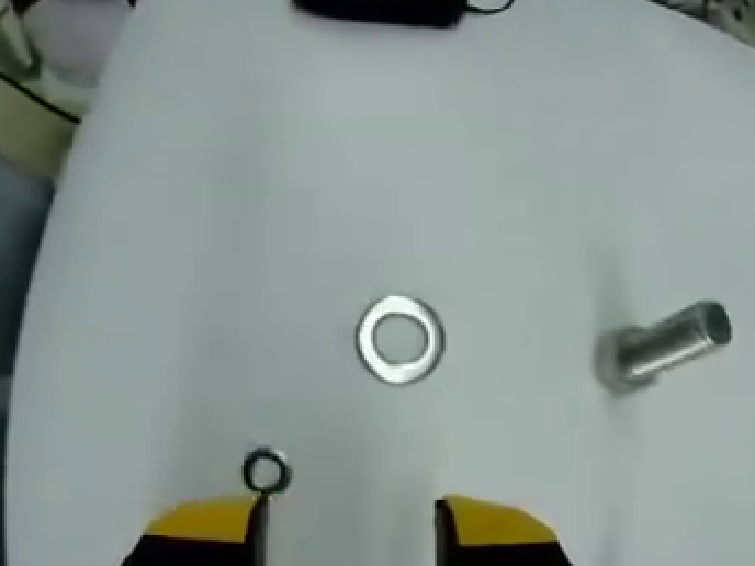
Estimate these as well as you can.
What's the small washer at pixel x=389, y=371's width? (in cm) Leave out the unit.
3.4
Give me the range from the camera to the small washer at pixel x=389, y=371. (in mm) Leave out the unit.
179
